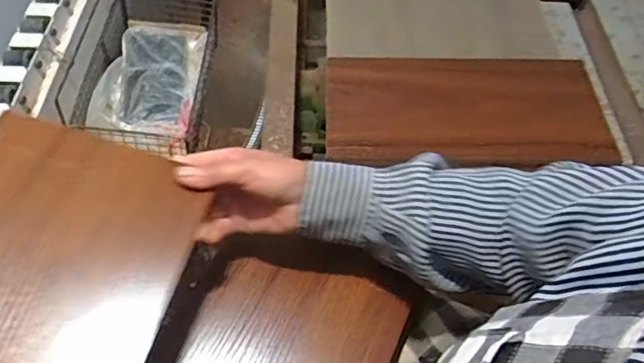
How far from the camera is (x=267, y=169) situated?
45.5 cm

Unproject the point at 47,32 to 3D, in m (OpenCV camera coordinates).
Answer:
(-0.293, -0.159, 0.583)

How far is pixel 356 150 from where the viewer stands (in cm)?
72.2

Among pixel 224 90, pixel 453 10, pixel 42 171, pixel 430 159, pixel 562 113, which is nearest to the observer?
pixel 42 171

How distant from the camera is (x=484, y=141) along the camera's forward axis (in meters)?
0.74

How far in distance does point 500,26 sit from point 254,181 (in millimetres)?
666

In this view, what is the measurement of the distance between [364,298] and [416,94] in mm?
368

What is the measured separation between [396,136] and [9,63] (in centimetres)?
46.0

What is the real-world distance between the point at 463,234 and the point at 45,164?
352 millimetres

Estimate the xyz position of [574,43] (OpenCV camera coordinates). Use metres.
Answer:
(1.023, -0.558, 2.217)

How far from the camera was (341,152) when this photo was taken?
28.38 inches

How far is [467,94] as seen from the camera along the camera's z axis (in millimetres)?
789

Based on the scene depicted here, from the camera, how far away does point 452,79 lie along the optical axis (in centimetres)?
80.8

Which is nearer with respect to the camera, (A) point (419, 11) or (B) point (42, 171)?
(B) point (42, 171)

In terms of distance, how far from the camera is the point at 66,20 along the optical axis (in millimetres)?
616

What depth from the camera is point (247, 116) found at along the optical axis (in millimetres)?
1986

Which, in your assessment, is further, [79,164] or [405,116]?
[405,116]

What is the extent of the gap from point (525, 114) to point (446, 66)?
139 mm

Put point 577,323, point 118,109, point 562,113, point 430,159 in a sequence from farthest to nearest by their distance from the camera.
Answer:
point 562,113 → point 118,109 → point 430,159 → point 577,323

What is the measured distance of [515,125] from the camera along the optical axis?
2.514 ft

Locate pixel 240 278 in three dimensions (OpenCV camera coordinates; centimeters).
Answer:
(-7.7, 9.2, 51.9)

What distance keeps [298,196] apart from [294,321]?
12.1 centimetres
